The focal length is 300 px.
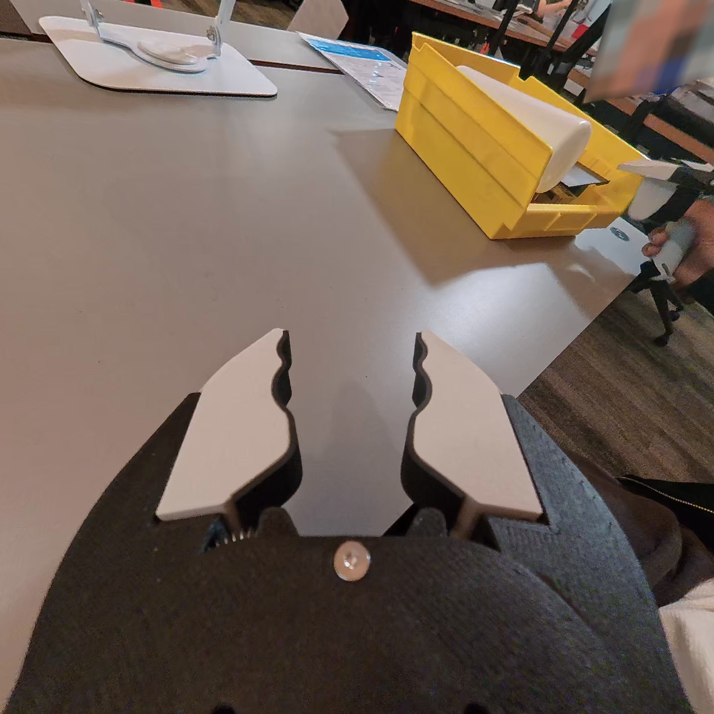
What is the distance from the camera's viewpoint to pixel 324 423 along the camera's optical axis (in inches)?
7.20

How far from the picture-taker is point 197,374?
0.582ft

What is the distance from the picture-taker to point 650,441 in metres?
1.299

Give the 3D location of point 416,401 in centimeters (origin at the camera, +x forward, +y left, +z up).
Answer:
(11.5, -2.3, -1.7)

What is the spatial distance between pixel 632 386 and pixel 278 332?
193.7 cm

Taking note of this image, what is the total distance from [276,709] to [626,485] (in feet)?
1.539

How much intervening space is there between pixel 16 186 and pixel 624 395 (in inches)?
76.87

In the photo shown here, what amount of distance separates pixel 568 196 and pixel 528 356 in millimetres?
299

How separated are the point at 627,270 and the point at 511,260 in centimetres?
21.8

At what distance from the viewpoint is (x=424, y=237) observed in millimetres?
327

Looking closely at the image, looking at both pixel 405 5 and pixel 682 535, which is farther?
pixel 405 5

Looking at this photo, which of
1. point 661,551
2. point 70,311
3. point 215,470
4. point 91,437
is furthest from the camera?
point 661,551

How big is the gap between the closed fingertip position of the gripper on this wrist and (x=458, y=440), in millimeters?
80

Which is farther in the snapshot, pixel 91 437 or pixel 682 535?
pixel 682 535

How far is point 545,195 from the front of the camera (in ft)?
1.379

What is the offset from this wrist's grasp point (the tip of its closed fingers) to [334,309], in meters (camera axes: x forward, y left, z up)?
(0.090, 0.016, 0.027)

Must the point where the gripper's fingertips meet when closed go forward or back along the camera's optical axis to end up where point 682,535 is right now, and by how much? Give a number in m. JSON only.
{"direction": "forward", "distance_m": 0.133}

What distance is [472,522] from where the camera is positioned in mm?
63

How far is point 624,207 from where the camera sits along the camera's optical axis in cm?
39.2

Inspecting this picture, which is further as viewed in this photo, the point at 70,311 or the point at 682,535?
the point at 682,535

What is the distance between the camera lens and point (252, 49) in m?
0.483

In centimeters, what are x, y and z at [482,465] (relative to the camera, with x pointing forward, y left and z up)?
(7.0, -2.9, -2.5)

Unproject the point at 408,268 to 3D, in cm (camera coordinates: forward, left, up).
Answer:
(28.9, -5.0, 8.6)

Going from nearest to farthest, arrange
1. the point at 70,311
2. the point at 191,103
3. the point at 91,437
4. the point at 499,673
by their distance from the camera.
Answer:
the point at 499,673
the point at 91,437
the point at 70,311
the point at 191,103

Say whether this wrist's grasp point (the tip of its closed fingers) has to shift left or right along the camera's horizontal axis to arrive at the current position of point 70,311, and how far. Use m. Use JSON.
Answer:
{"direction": "left", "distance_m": 0.167}

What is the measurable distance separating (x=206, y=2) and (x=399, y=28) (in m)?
2.027

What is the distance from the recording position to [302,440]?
174 mm
